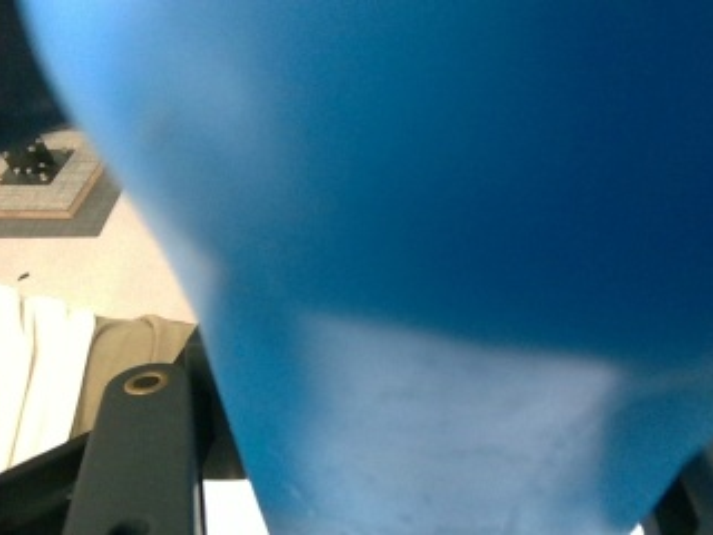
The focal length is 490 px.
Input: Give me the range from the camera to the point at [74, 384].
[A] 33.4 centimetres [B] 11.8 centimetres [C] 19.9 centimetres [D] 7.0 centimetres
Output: A
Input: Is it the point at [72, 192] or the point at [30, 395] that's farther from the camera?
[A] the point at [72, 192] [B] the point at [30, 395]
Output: A
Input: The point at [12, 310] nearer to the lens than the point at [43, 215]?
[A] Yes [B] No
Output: A
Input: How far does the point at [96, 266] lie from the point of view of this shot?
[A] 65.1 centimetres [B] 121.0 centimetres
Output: B
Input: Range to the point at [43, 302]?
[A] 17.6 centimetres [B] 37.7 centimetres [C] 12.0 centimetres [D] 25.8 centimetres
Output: B
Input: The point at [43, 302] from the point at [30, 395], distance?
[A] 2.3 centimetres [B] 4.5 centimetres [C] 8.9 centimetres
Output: C
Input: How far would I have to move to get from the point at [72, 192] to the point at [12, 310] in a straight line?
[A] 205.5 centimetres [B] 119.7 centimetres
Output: B
